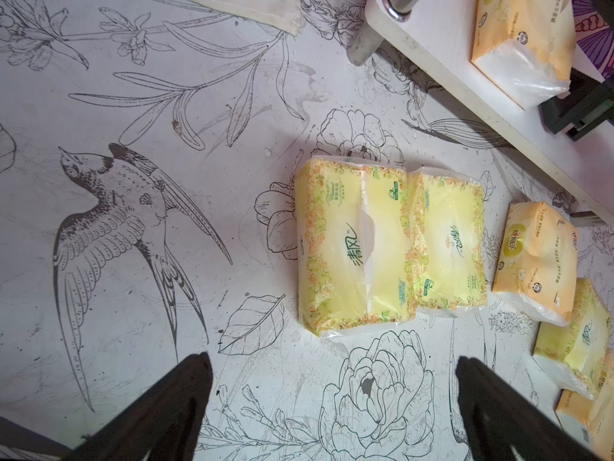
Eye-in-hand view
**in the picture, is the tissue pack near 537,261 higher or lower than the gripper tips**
higher

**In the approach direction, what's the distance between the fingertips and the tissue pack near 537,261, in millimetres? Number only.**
198

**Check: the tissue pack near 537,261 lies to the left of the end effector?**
no

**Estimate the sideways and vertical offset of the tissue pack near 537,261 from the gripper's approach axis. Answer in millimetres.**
right by 244, down by 93

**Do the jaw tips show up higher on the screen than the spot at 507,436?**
yes

